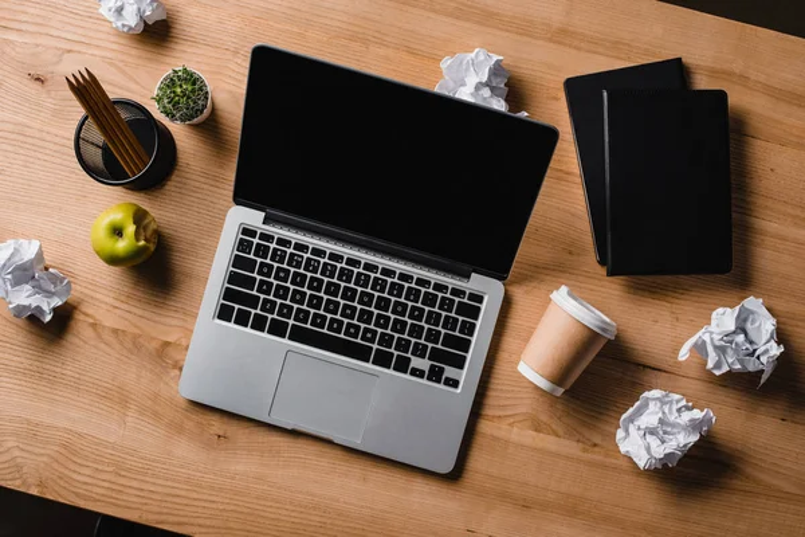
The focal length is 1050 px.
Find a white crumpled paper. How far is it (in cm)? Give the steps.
Position in the image: (738, 340)
Edges: (679, 351), (776, 334)
Span in pixels = sqrt((776 - 679)^2 + (351 - 334)^2) = 98 px
True span: about 10.6 cm
Depth = focal length * true span / span in pixels = 1050 * 10.6 / 98 = 113.6 cm
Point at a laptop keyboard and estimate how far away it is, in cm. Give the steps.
Position in the image: (350, 308)
Edges: (230, 270), (471, 343)
Span in pixels = sqrt((471 - 230)^2 + (343 - 270)^2) = 252 px
True span: about 27.0 cm
Depth = focal length * true span / span in pixels = 1050 * 27.0 / 252 = 112.5 cm
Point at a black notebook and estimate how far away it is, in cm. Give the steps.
Position in the image: (595, 128)
Edges: (600, 262), (627, 69)
Span in pixels = sqrt((627 - 600)^2 + (262 - 69)^2) = 195 px
True span: about 21.5 cm
Depth = focal length * true span / span in pixels = 1050 * 21.5 / 195 = 115.8 cm
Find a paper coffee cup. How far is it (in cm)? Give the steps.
Position in the image: (565, 341)
Edges: (537, 384), (588, 304)
Span in pixels = sqrt((588 - 537)^2 + (384 - 304)^2) = 95 px
True span: about 10.0 cm
Depth = focal length * true span / span in pixels = 1050 * 10.0 / 95 = 110.5 cm
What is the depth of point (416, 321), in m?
1.127
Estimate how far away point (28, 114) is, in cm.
116.2
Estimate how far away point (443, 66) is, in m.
1.156
